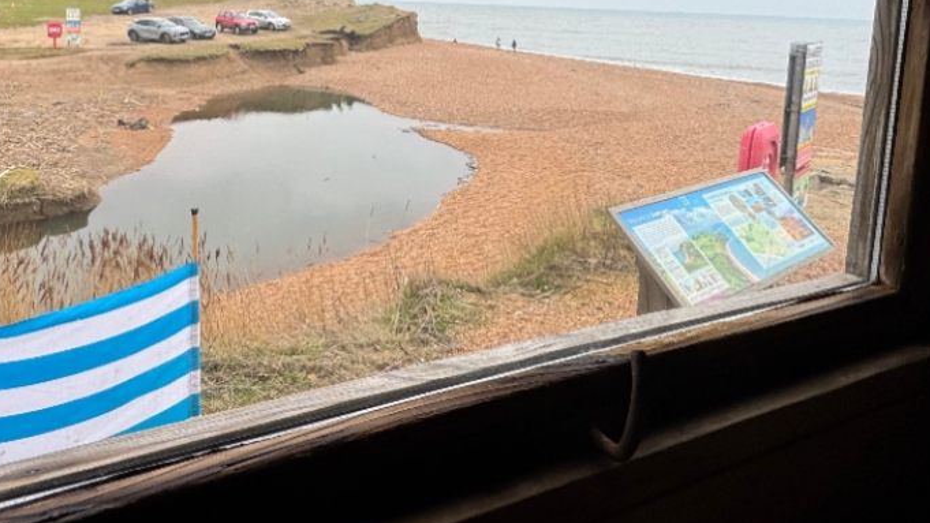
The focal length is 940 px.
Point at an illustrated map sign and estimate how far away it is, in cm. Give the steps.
Location: (721, 235)
Opposite edges: (628, 238), (822, 232)
Span in pixels = √((822 − 628)² + (238 − 232)²) = 194 px
Real span ≈ 85.0 cm
Depth = focal length × real span ÷ span in pixels = 940 × 85.0 ÷ 194 = 411.9 cm
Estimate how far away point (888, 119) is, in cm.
349.6
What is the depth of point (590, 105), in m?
3.83
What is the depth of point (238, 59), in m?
2.49
